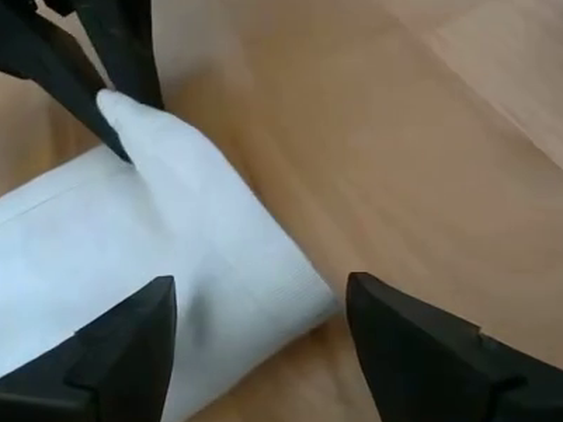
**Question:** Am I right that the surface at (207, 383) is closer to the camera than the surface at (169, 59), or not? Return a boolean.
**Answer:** true

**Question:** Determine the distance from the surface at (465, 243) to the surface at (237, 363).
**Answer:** approximately 6cm

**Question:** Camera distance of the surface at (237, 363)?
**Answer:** approximately 11cm

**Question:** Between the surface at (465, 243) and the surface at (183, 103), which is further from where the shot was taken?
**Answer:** the surface at (183, 103)

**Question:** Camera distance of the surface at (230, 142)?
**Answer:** approximately 16cm

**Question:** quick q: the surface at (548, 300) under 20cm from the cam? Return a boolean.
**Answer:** true

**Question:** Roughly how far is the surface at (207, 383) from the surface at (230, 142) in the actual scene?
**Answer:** approximately 8cm

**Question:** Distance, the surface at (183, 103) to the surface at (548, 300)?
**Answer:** approximately 13cm

